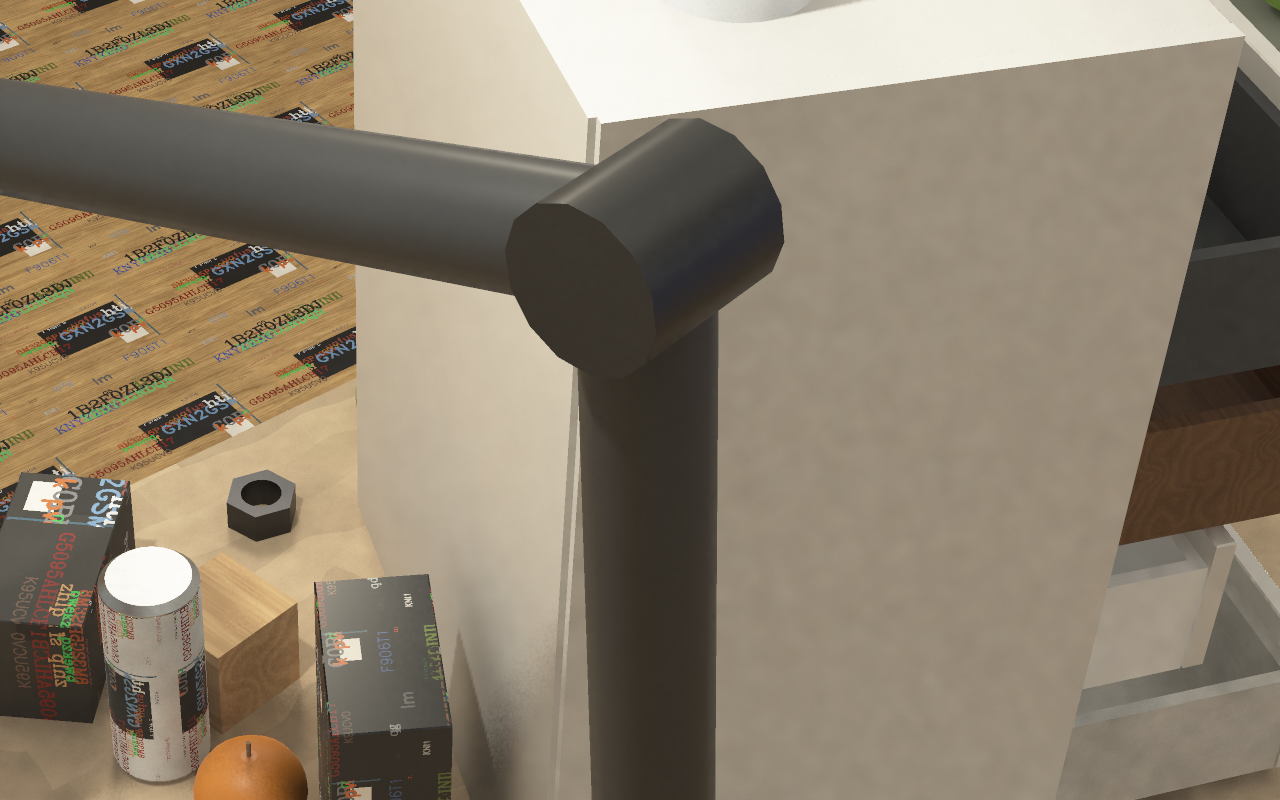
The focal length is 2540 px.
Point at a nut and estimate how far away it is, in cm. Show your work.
Pixel: (261, 494)
Endpoints: (227, 506), (295, 506)
Apparent size = 295 − 227 = 68 px
Real size ≈ 4.1 cm
Distance from the camera = focal length × real size / apparent size = 2540 × 4.1 / 68 = 153.1 cm
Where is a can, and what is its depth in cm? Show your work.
Pixel: (155, 663)
Endpoints: (105, 667), (205, 661)
Apparent size = √((205 − 105)² + (667 − 661)²) = 100 px
Real size ≈ 5.2 cm
Distance from the camera = focal length × real size / apparent size = 2540 × 5.2 / 100 = 132.1 cm
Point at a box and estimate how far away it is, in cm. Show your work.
Pixel: (381, 691)
Endpoints: (317, 689), (445, 686)
Apparent size = √((445 − 317)² + (689 − 686)²) = 128 px
Real size ≈ 6.2 cm
Distance from the camera = focal length × real size / apparent size = 2540 × 6.2 / 128 = 123.0 cm
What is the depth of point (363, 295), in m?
1.452
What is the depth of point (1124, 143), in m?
1.070
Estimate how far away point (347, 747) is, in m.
1.222
